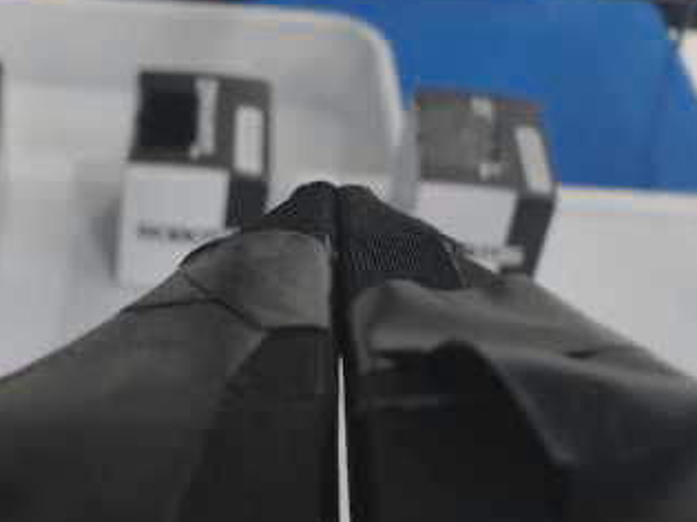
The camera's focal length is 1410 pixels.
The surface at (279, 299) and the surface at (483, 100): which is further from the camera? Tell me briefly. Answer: Farther: the surface at (483, 100)
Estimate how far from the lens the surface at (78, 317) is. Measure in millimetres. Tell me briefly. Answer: 470 mm or so.
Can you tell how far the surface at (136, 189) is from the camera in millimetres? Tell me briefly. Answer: 452 mm from the camera.
